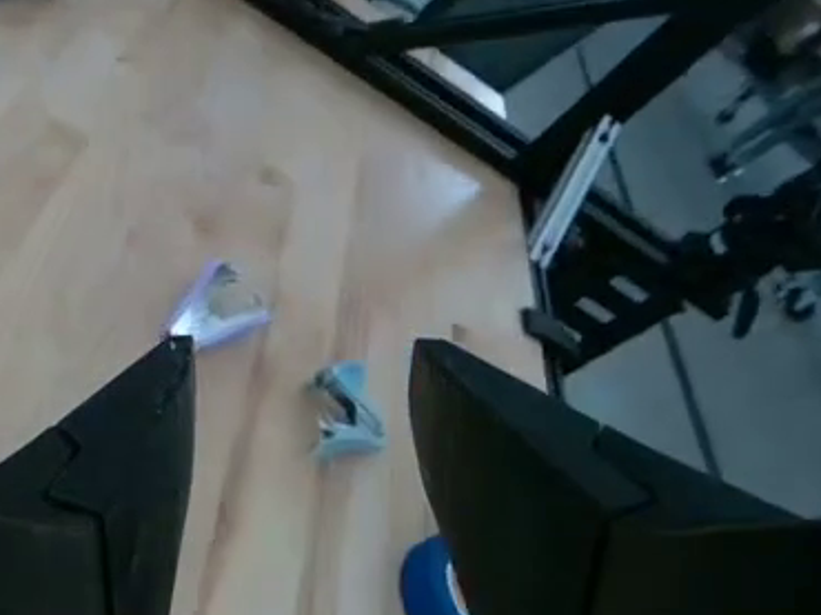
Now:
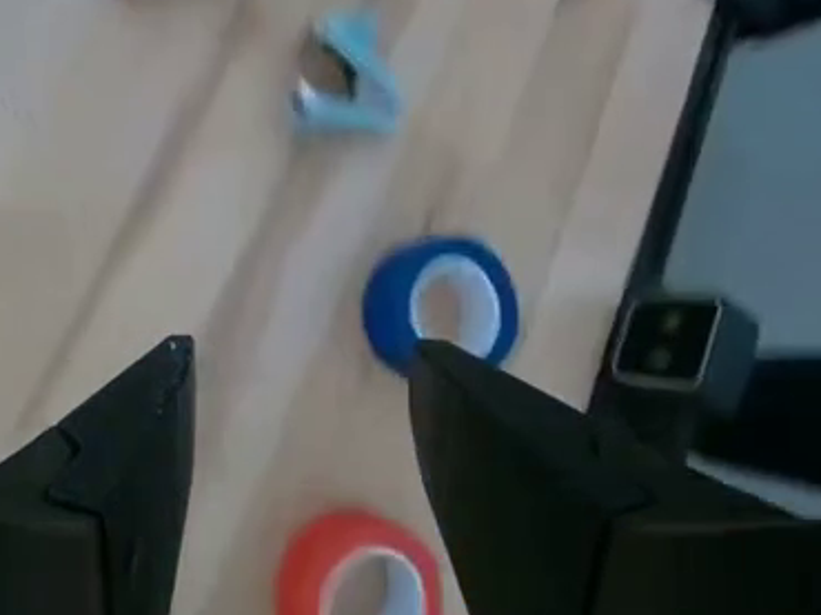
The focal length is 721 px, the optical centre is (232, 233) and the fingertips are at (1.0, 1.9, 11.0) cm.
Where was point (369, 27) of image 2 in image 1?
[355, 370]
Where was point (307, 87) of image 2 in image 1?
[321, 419]
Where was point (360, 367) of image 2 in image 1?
out of view
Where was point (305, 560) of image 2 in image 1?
out of view
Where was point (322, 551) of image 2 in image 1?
out of view
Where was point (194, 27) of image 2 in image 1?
[230, 382]
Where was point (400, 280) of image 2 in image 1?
[429, 569]
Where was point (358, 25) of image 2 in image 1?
[347, 367]
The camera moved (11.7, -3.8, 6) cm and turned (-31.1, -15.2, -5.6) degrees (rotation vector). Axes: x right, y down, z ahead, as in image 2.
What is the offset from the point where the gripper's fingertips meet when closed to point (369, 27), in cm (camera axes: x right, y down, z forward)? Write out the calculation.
In image 1: (355, 370)
Lens distortion: small
Without the rotation = (355, 370) rotated by (31.1, 15.2, 5.6) degrees = (586, -18)
Parallax in x = 586 - 369 = 217 px
Pixels from centre = 586 - 232 = 354 px
Depth = (focal length * move right - pixels from centre * move ahead) / parallax = (721 * 11.7 - 354 * 6) / 217 = (8435.7 - 2124) / 217 = 6311.7 / 217 = 29.1 cm
Right of the camera = (x - centre x) * depth / focal length = (369 - 232) * 29.1 / 721 = 5.5 cm
Down from the camera = (y - centre y) * depth / focal length = (27 - 233) * 29.1 / 721 = -8.3 cm
From the fingertips = (right, down, depth) - fingertips = (5.5, -8.3, 29.1) - (1.0, 1.9, 11.0) = (4.5, -10.2, 18.1) cm
Between the fingers? no
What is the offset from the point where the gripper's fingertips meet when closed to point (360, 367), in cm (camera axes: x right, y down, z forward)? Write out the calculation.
In image 1: out of view, so can't triangulate
Depth by eye ≈ 29.9 cm
Right of the camera = (x - centre x) * depth / focal length = (360 - 232) * 29.9 / 721 = 5.3 cm
Down from the camera = (y - centre y) * depth / focal length = (367 - 233) * 29.9 / 721 = 5.6 cm
From the fingertips = (right, down, depth) - fingertips = (5.3, 5.6, 29.9) - (1.0, 1.9, 11.0) = (4.3, 3.7, 18.9) cm
Between the fingers? no
